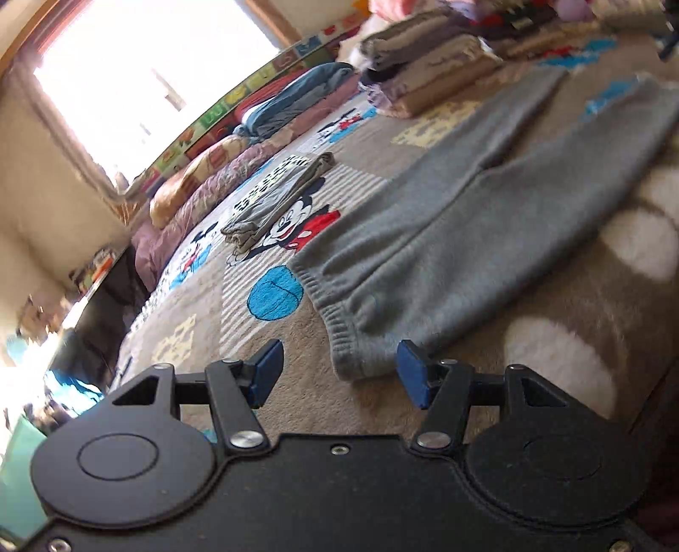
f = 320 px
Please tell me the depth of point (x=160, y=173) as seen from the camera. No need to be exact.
It's 60 inches away.
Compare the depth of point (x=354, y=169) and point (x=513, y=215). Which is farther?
Point (x=354, y=169) is further.
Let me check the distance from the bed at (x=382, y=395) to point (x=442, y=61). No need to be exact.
Approximately 24 inches.
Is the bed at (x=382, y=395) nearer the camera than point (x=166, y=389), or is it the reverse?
Point (x=166, y=389).
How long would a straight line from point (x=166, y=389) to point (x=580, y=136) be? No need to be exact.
Straight line: 14 inches.
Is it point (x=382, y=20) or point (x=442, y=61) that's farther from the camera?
I think point (x=382, y=20).
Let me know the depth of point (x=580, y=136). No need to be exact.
Roughly 8 inches from the viewpoint.
